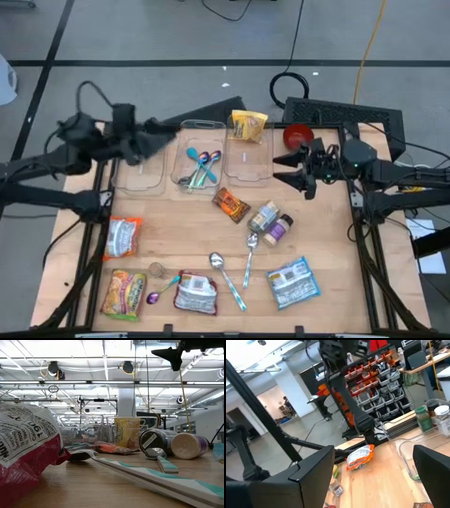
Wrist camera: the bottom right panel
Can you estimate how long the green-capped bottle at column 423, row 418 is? 99 millimeters
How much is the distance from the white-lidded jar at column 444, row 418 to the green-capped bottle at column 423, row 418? 85 millimeters
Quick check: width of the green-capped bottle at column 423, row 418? 46 millimeters
